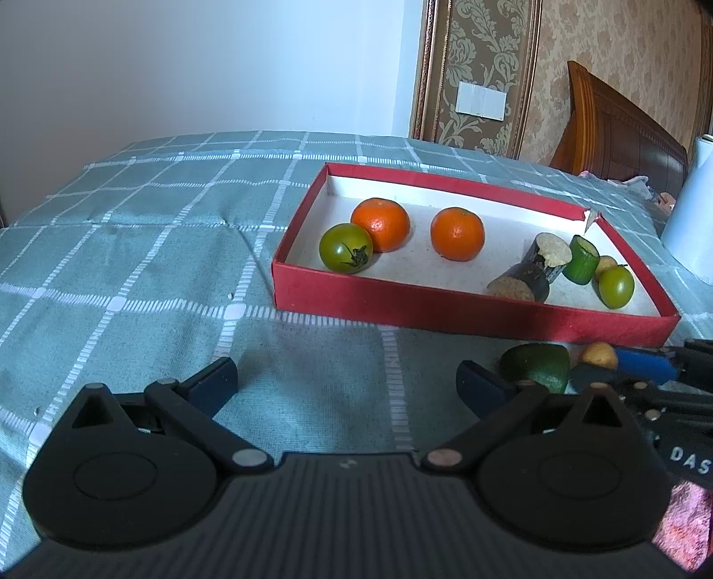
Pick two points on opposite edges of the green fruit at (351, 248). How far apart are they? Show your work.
Physical size ≈ 3.5 cm
Edges: (319, 248), (372, 248)
Size in the image = 372 - 319 = 53 px
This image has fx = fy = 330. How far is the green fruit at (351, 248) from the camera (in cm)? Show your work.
Distance from the camera = focal length · physical size / size in the image = 330 · 3.5 / 53 = 21.8 cm
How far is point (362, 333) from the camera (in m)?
0.19
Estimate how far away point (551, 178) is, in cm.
52.5
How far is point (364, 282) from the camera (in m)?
0.17
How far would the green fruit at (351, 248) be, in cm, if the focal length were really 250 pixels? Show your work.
Distance from the camera = focal length · physical size / size in the image = 250 · 3.5 / 53 = 16.5 cm
